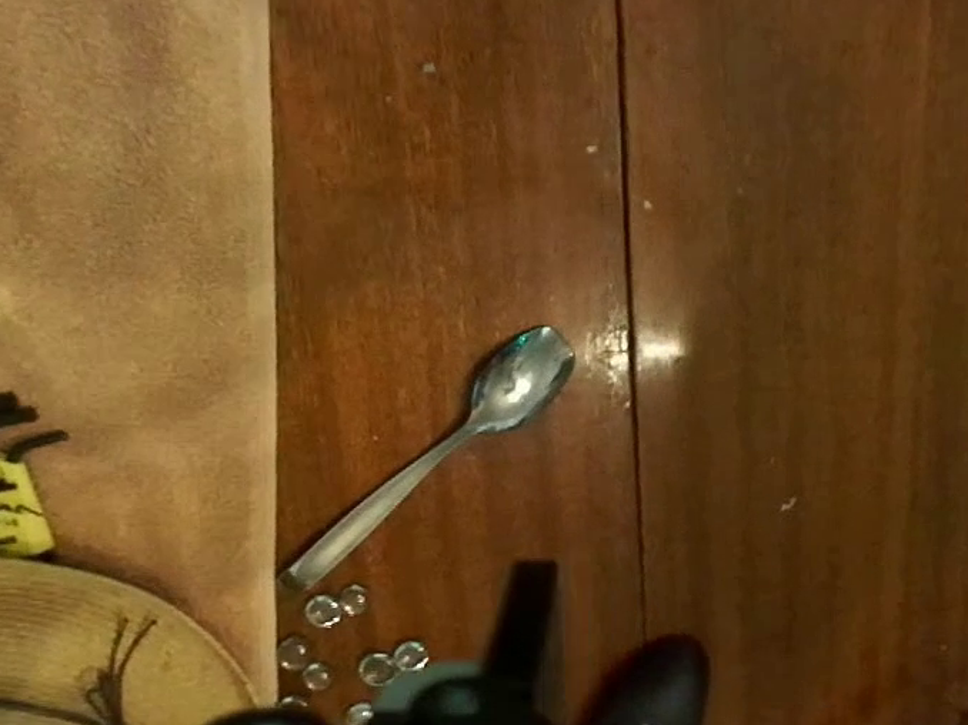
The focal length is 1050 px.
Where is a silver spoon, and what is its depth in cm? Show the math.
Position in the image: (523, 376)
Endpoints: (315, 584), (561, 338)
Size in pixels = sqrt((561 - 315)**2 + (584 - 338)**2) = 348 px
Actual size ~ 19.2 cm
Depth = focal length * actual size / size in pixels = 1050 * 19.2 / 348 = 57.9 cm
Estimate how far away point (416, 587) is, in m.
0.589
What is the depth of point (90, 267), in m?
0.499
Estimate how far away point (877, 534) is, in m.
0.636
